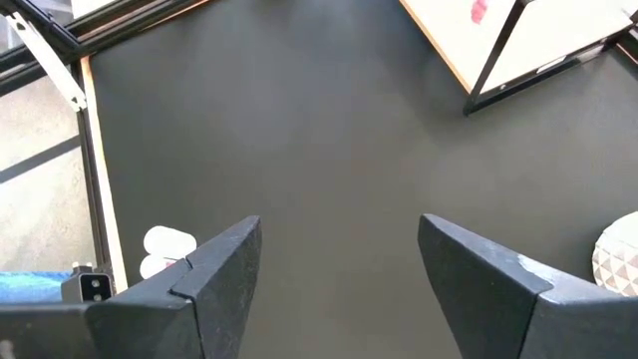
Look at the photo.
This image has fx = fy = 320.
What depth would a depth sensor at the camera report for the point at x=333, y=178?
The image puts the point at x=333, y=178 at a depth of 417 mm.
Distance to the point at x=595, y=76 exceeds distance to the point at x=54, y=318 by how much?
Relative to the camera, the point at x=595, y=76 is deeper than the point at x=54, y=318 by 368 mm.
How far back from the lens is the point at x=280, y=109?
The camera is separated from the point at x=280, y=109 by 466 mm.
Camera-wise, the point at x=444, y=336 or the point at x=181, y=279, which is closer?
Between the point at x=444, y=336 and the point at x=181, y=279, the one that comes first in depth is the point at x=181, y=279.
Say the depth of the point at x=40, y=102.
The point at x=40, y=102 lies at roughly 1718 mm from the camera.
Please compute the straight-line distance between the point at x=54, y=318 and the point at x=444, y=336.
Between the point at x=54, y=318 and the point at x=444, y=336, the distance is 373 mm.
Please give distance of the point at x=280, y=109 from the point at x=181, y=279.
The 3D distance between the point at x=280, y=109 and the point at x=181, y=279 comes to 421 mm.
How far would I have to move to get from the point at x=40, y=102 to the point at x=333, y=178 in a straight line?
Between the point at x=40, y=102 and the point at x=333, y=178, the distance is 2033 mm.
